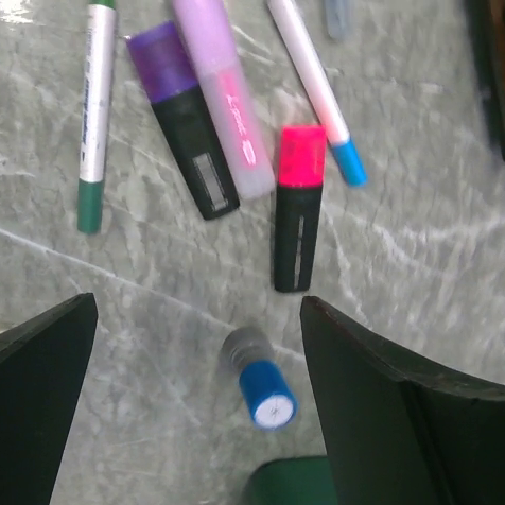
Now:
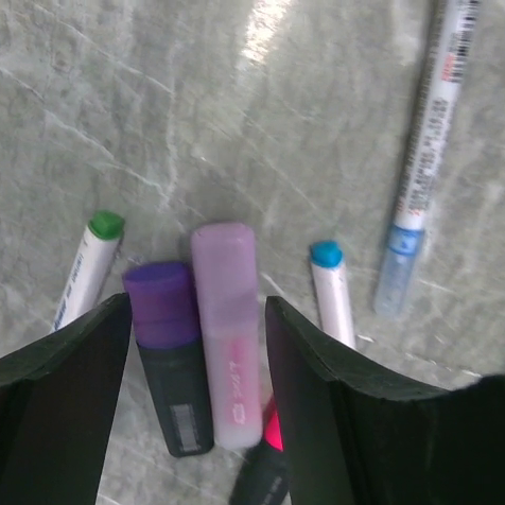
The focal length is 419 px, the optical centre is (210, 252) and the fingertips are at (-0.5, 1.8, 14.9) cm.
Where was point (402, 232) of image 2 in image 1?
out of view
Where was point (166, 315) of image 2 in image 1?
[165, 63]
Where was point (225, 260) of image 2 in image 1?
out of view
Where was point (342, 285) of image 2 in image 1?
[297, 16]
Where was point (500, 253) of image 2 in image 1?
out of view
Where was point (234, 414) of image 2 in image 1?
[245, 153]
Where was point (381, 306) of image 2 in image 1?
[334, 28]
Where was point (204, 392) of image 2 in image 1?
[215, 140]
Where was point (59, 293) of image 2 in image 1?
[81, 84]
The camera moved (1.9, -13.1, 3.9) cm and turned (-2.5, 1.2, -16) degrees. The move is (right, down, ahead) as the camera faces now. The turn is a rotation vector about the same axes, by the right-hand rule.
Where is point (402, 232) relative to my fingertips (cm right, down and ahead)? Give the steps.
In image 1: out of view, so can't triangulate
Depth by eye ~ 16.2 cm
Right of the camera = (x - centre x) * depth / focal length = (402 - 210) * 16.2 / 419 = 7.4 cm
Down from the camera = (y - centre y) * depth / focal length = (232 - 252) * 16.2 / 419 = -0.8 cm
From the fingertips = (right, down, depth) - fingertips = (7.4, -0.8, 16.2) - (-0.5, 1.8, 14.9) = (7.9, -2.6, 1.3) cm
Between the fingers? no
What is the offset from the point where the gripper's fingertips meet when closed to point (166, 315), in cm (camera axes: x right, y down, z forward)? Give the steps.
In image 1: (165, 63)
Lens distortion: small
Without the rotation = (165, 63) rotated by (2.5, -1.2, 16) degrees = (213, 34)
Parallax in y = 34 - 315 = -281 px
Pixels from centre = 34 - 252 = -218 px
Depth = (focal length * move down - pixels from centre * move ahead) / parallax = (419 * (-13.1) - (-218) * 3.9) / (-281) = (-5488.9 - (-850.2)) / (-281) = -4638.7 / (-281) = 16.5 cm
Right of the camera = (x - centre x) * depth / focal length = (166 - 210) * 16.5 / 419 = -1.7 cm
Down from the camera = (y - centre y) * depth / focal length = (315 - 252) * 16.5 / 419 = 2.5 cm
From the fingertips = (right, down, depth) - fingertips = (-1.7, 2.5, 16.5) - (-0.5, 1.8, 14.9) = (-1.2, 0.7, 1.6) cm
Between the fingers? maybe
